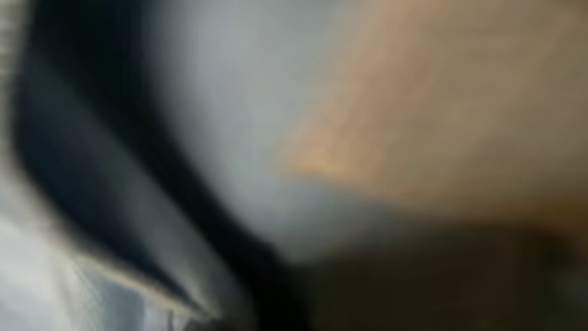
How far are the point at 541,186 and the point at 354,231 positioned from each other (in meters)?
0.026

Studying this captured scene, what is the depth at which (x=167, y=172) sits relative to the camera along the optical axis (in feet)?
0.376

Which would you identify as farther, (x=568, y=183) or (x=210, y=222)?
(x=210, y=222)

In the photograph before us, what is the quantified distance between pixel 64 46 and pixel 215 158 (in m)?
0.030

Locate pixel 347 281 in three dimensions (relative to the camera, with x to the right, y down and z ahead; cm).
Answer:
(0.7, 1.6, 10.6)

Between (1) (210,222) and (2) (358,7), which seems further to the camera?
(1) (210,222)

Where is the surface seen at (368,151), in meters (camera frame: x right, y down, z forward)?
(0.010, -0.002, 0.099)

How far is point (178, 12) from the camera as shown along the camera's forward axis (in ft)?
0.345

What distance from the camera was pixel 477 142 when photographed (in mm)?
93

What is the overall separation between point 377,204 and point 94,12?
0.169 feet

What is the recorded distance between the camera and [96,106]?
11.5cm

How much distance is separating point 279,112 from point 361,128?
0.48 inches

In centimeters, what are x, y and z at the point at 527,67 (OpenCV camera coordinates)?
(2.7, -1.1, 8.7)

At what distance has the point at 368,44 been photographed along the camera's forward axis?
9.3 cm

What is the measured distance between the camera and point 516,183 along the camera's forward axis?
3.71 inches

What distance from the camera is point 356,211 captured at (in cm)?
10.4

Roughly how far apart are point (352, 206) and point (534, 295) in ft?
0.085

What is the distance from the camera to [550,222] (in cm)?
9.6

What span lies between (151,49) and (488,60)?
5.0cm

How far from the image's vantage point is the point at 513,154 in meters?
0.092
